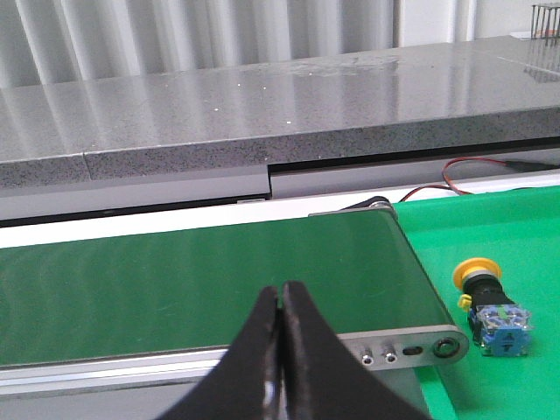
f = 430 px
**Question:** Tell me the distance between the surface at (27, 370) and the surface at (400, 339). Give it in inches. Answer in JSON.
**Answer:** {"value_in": 8.6}

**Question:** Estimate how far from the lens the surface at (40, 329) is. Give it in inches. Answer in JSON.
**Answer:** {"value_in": 11.1}

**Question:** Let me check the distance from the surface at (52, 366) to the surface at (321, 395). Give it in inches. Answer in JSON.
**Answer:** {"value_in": 9.7}

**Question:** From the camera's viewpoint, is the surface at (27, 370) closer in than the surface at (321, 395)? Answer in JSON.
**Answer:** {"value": false}

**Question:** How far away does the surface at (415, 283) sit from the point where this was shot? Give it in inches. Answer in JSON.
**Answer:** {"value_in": 10.8}

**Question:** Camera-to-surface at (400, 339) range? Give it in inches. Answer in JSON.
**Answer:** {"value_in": 9.5}

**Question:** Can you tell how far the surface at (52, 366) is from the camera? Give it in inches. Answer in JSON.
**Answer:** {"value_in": 10.0}

